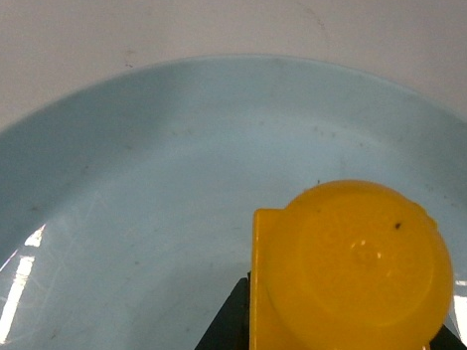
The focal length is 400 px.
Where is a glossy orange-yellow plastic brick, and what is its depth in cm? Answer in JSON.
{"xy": [350, 296], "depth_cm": 6.0}
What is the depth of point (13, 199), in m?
0.106
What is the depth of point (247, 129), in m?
0.126
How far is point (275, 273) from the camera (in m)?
0.064
